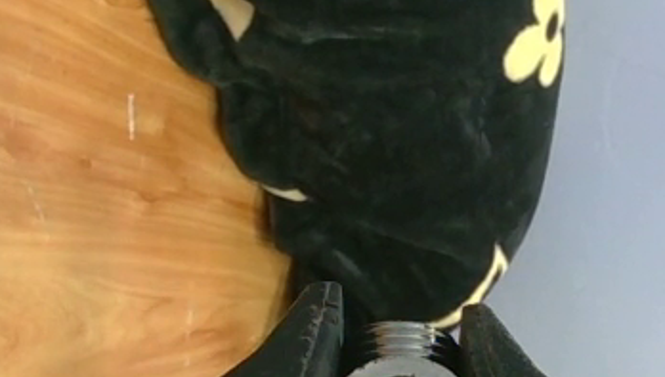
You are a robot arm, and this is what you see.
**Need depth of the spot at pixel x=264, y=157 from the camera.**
584mm

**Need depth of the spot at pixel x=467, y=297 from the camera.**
653mm

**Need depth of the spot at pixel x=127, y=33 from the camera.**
489mm

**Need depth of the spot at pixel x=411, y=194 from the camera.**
583mm

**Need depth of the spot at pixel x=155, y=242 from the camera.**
523mm

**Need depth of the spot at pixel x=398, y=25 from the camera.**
479mm

